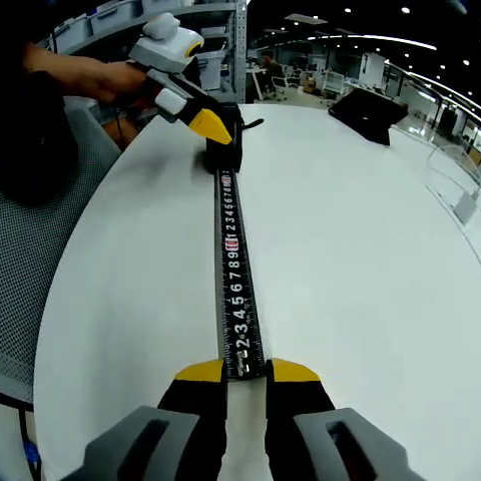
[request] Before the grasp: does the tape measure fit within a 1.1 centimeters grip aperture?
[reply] No
